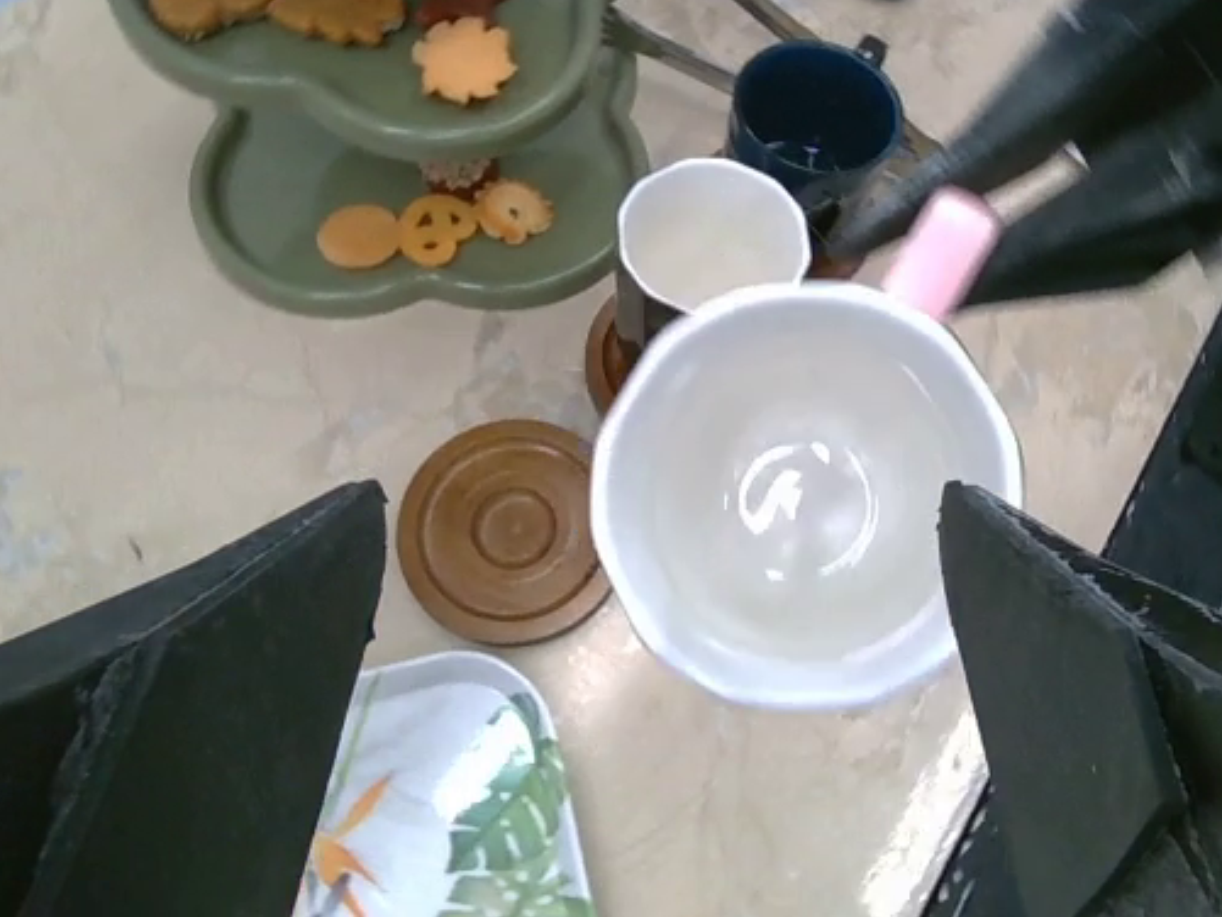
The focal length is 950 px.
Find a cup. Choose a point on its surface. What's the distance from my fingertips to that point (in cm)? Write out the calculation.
Where the fingertips would meet: at (657, 499), depth: about 14.8 cm
Cup: at (708, 225), depth: about 43.1 cm
Forward = object depth - fingertip depth = 43.1 - 14.8 = 28.3 cm
Right of the fingertips: about 0.7 cm
Down from the fingertips: about -7.7 cm
Straight-line distance = sqrt(forward^2 + right^2 + down^2) = sqrt(28.3^2 + 0.7^2 + (-7.7)^2) = 29.3 cm
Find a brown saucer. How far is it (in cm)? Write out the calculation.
Position in the image: (496, 559)
Edge pixels: (483, 426), (514, 643)
Size in pixels = sqrt((514 - 483)^2 + (643 - 426)^2) = 219 px
True size: about 10.6 cm
Depth = focal length * true size / size in pixels = 950 * 10.6 / 219 = 46.0 cm
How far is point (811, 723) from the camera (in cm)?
43.9
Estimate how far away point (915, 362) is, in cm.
19.3
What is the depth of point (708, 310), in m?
0.193
